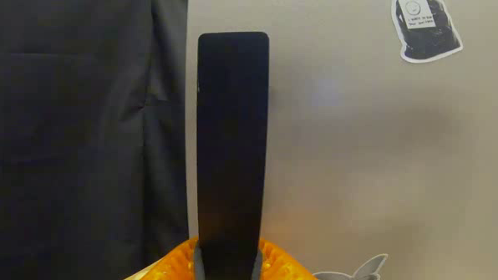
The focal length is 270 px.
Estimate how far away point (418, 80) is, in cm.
13.2
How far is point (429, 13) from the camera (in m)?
0.124
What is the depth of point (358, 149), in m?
0.144
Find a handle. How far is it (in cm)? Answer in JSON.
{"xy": [231, 146], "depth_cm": 12.3}
